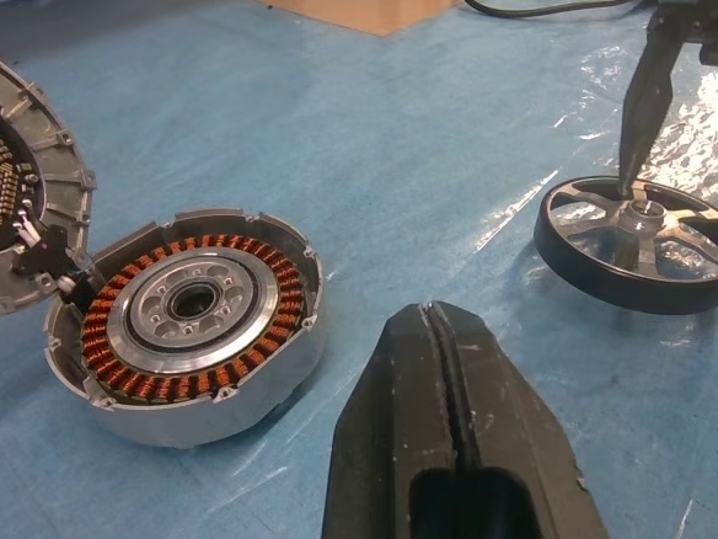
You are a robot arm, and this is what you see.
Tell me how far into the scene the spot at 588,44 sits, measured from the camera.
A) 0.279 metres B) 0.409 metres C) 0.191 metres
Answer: B
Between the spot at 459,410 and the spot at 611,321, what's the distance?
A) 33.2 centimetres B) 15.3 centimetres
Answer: B
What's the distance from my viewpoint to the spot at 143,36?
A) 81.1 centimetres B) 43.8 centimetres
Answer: B
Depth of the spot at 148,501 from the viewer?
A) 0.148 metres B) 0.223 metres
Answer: A
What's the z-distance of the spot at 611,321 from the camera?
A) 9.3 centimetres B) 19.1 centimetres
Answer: B
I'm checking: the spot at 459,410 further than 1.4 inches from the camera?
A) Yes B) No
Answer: A
